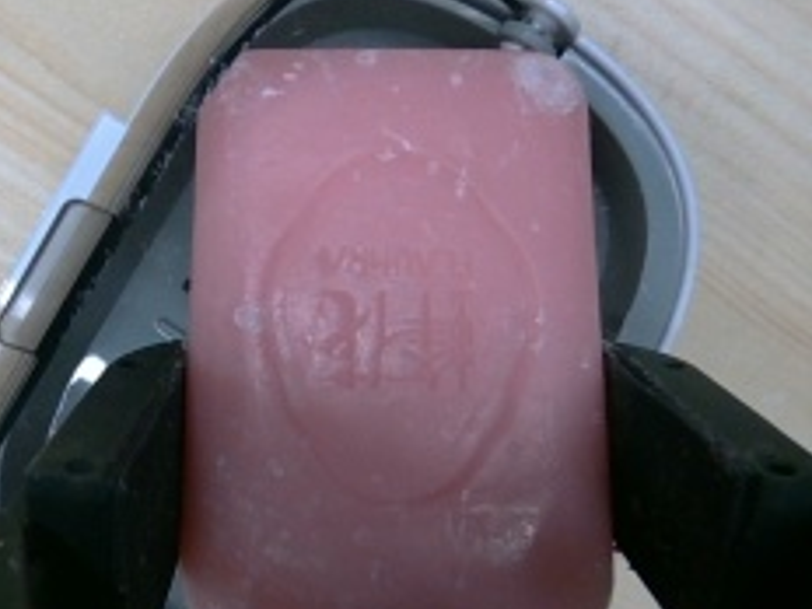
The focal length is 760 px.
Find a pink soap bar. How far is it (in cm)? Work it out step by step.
Position in the image: (397, 425)
Endpoints: (190, 344), (600, 344)
Apparent span = 600 - 190 = 410 px
True span: about 4.9 cm
Depth = focal length * true span / apparent span = 760 * 4.9 / 410 = 9.1 cm
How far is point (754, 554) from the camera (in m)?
0.07
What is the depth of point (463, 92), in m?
0.09
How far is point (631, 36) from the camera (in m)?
0.16
